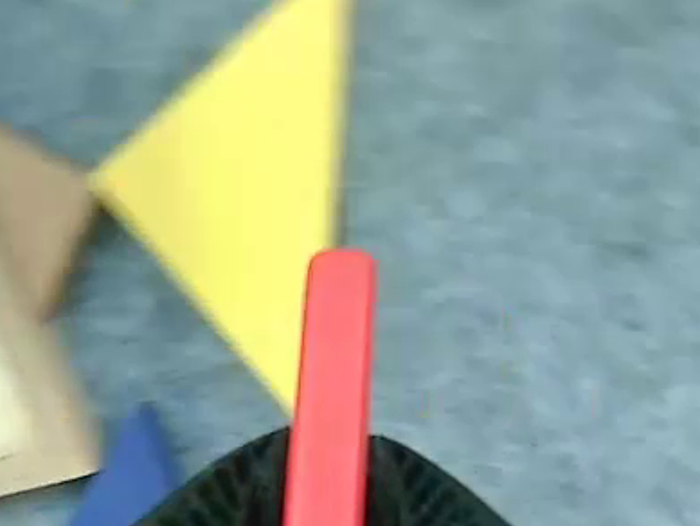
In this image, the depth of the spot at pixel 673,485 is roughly 18.1 cm.
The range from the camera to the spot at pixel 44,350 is 17.9 cm.
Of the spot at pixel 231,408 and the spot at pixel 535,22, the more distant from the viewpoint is the spot at pixel 231,408.
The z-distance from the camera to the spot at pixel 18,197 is 17.2 cm.
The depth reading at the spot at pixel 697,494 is 18.1 cm.
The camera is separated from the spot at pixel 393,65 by 16.7 cm.
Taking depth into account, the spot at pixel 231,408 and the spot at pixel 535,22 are 10.6 cm apart.
